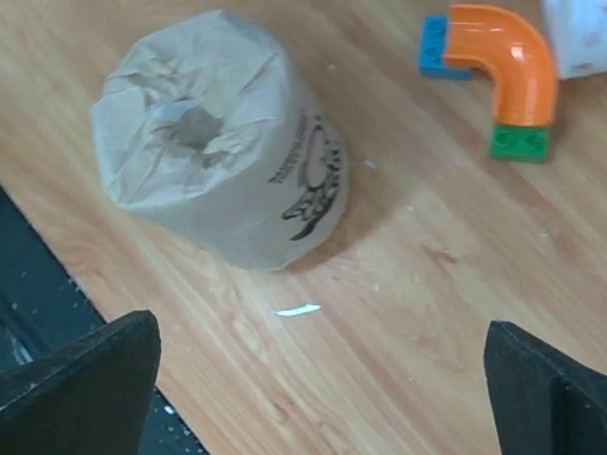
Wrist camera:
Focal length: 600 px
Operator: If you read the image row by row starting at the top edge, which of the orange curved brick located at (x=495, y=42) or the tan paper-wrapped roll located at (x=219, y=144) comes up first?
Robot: The orange curved brick.
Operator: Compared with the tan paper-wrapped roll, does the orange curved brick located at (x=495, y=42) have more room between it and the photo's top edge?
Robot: No.
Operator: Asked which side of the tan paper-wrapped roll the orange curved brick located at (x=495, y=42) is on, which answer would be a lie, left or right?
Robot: Left.
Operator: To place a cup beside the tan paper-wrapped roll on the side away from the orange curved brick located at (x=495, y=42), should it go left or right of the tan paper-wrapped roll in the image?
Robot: Left.
